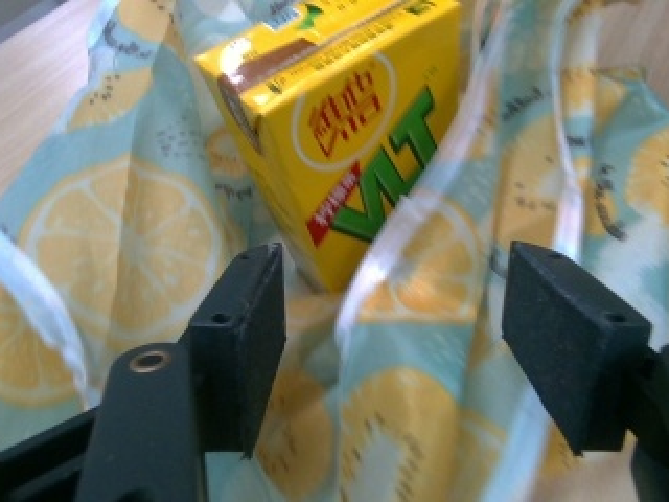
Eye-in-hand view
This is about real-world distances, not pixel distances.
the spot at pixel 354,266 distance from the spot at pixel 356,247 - 9mm.
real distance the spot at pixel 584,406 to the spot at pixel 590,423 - 3mm.
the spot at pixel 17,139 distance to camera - 330mm.
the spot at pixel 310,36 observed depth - 122mm.
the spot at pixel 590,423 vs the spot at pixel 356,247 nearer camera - The spot at pixel 590,423.
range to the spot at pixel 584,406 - 70mm.
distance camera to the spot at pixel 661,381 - 60mm.
